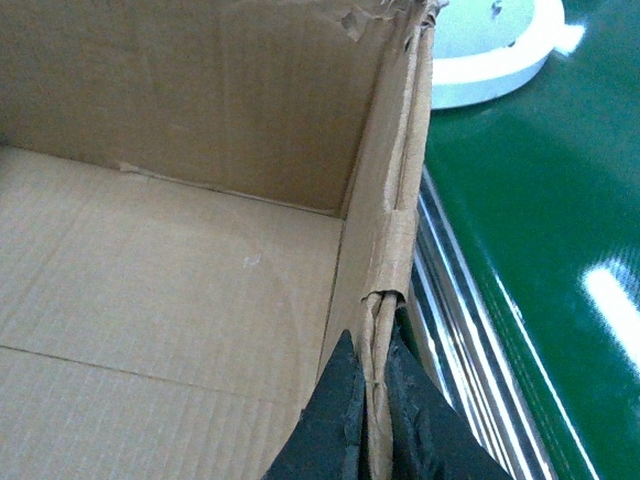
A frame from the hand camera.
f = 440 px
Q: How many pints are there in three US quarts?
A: Six pints
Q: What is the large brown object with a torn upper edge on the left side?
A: An open cardboard box
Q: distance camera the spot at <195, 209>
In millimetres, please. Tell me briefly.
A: 323 mm.
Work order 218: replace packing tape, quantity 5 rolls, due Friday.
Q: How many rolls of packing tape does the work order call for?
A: The work order calls for 5 rolls of packing tape.
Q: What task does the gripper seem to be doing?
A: Gripping the side of a box
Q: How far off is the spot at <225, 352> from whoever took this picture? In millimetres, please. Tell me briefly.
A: That's 268 mm.
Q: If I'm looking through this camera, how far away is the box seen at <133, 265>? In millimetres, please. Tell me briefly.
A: Estimated at 296 mm.
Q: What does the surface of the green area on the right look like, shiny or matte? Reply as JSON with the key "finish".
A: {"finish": "shiny"}
